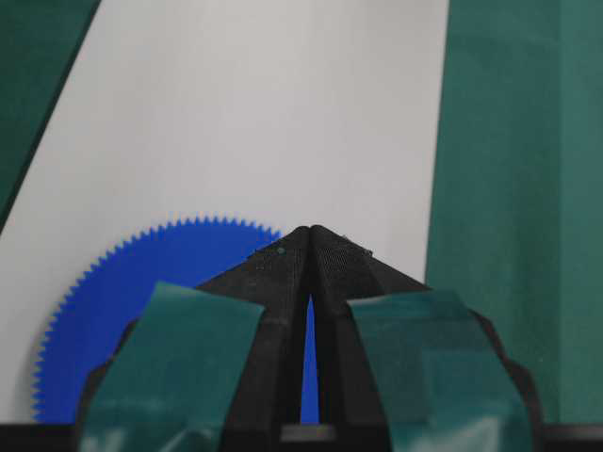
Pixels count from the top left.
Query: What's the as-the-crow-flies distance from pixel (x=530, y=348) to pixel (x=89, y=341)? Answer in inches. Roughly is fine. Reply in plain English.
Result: The distance of pixel (x=530, y=348) from pixel (x=89, y=341) is about 8 inches.
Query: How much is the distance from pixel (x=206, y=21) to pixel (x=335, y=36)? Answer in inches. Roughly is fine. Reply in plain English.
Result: distance from pixel (x=206, y=21) to pixel (x=335, y=36) is roughly 3 inches
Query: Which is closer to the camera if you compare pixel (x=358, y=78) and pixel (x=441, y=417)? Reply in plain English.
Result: Out of pixel (x=358, y=78) and pixel (x=441, y=417), closest to the camera is pixel (x=441, y=417).
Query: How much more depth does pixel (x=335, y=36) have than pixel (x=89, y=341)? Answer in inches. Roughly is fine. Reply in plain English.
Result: Seen from the camera, pixel (x=335, y=36) lies further off than pixel (x=89, y=341) by about 4 inches.
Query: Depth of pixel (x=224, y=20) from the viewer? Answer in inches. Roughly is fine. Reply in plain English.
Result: From where the picture was taken, pixel (x=224, y=20) is about 14 inches away.
